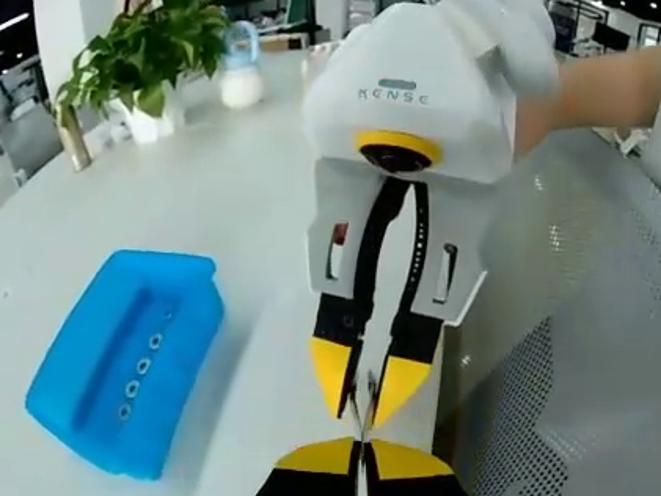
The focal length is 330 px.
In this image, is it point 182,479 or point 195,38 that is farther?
point 195,38

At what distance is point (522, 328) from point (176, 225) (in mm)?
387

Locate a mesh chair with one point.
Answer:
(583,390)

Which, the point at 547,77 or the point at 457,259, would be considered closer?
the point at 547,77

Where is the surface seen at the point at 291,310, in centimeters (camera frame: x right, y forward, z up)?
(-3.3, 26.9, -5.1)

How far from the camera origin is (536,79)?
0.245ft

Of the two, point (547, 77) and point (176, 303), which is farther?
point (176, 303)

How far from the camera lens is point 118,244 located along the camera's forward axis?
0.367 meters

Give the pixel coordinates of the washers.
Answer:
(140,369)

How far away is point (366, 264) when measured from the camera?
154mm

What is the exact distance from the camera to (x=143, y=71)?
0.488 metres

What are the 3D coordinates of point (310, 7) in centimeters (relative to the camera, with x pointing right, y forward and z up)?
(-16.2, 158.0, 142.9)

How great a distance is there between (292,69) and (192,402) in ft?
3.538

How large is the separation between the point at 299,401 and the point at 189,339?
3.45 inches

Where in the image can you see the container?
(82, 419)

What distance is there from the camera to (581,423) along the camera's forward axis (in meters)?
0.139

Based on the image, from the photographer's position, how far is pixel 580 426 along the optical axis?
13.9 centimetres

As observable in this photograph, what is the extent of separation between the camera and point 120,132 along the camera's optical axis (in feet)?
2.273

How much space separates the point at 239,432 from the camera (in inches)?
7.59

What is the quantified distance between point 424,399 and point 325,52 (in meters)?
0.570
